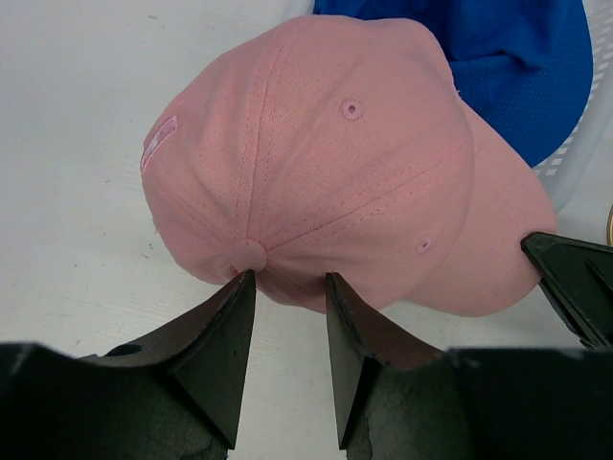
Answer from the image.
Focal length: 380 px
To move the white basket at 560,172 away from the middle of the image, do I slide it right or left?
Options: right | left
right
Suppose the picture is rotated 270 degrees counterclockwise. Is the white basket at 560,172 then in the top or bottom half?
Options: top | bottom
bottom
